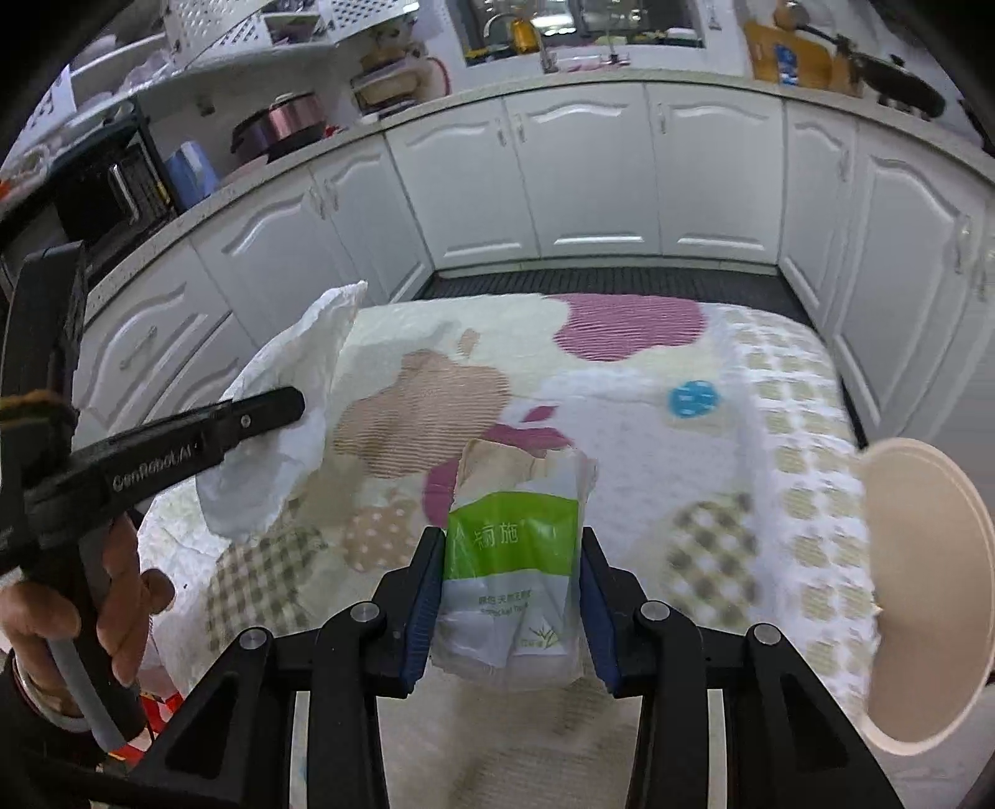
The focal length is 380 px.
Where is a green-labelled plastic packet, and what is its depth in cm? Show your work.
Position in the image: (515, 560)
Edge pixels: (444, 562), (579, 568)
Size in the image = √((579 − 444)² + (568 − 562)²) = 135 px
Physical size ≈ 3.8 cm
Depth = focal length × physical size ÷ size in the image = 380 × 3.8 ÷ 135 = 10.7 cm
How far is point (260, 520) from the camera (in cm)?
16.6
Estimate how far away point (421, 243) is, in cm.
138.1
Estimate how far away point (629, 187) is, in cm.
102.5
